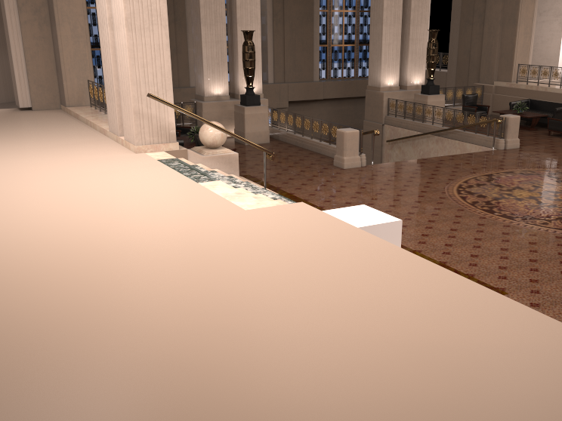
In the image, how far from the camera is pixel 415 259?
616 centimetres

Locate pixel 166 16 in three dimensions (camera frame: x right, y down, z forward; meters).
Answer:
(-1.80, -3.07, 11.01)

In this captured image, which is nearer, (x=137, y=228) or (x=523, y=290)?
(x=137, y=228)

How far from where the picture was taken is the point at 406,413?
3.68 m

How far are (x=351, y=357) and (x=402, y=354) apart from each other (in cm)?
34

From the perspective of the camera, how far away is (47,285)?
565cm

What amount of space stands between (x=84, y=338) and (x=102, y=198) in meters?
4.00

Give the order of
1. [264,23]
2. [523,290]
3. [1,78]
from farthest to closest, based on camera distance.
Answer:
[264,23], [1,78], [523,290]

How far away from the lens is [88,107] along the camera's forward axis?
1613 cm

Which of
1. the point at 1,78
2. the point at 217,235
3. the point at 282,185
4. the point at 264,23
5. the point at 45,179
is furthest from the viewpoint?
the point at 264,23

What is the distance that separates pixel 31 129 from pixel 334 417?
1175 cm

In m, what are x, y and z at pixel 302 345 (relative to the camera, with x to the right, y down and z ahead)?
(0.15, 0.93, 4.50)

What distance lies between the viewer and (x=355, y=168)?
1465 centimetres

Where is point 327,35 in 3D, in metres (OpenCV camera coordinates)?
(1.93, -7.14, 27.98)

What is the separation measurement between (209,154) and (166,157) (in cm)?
114

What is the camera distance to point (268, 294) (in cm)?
539

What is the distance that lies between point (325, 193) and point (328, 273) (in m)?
6.78

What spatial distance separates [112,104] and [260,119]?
588 cm

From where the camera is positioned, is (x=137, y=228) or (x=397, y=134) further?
(x=397, y=134)

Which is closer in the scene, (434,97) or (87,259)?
(87,259)

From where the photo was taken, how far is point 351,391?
3.91 m

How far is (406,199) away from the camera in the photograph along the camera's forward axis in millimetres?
12059

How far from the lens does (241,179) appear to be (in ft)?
38.5
